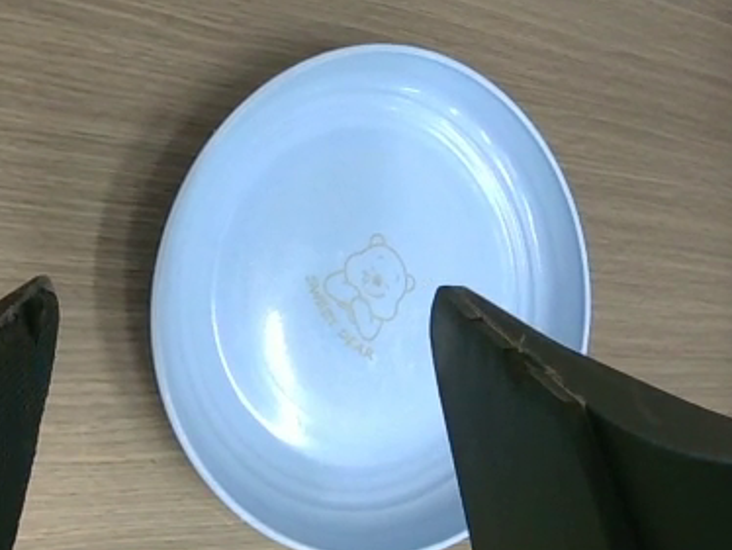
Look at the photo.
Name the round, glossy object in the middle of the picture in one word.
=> Plate
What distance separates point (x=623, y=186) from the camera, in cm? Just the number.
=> 40.6
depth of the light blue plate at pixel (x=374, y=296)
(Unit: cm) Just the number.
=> 32.0
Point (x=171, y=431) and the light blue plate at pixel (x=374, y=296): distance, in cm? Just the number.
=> 9.7
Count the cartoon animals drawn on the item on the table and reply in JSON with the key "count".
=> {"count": 1}
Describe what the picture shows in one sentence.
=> A light blue plate with a small bear drawing in its center sits on a wood-grain surface, with the dark fingers of a gripper reaching in from the left and right edges.
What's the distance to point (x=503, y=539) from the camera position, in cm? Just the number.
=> 11.6
